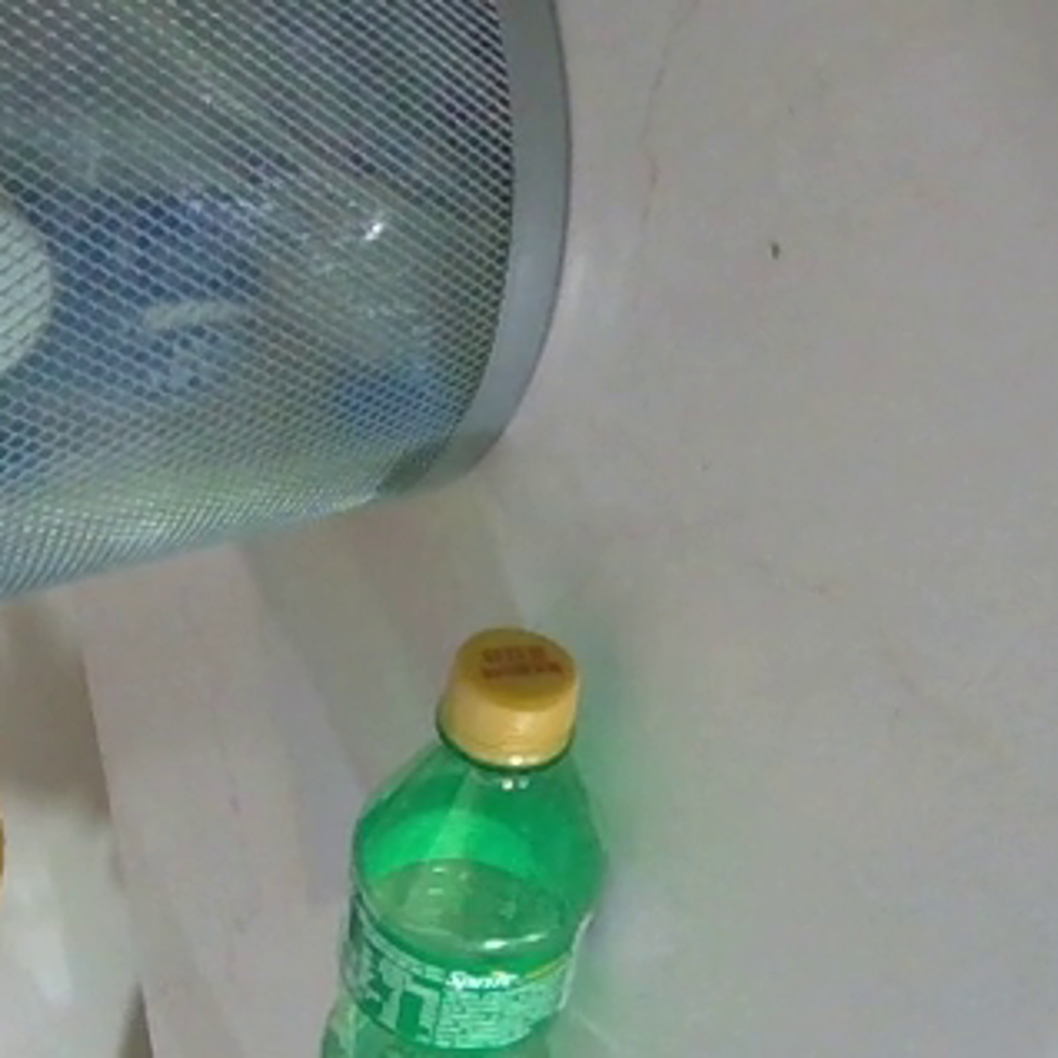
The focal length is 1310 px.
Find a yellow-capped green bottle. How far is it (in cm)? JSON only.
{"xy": [477, 846], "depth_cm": 29.7}
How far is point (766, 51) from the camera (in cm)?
26.1
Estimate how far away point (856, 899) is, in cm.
26.5
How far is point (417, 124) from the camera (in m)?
0.290
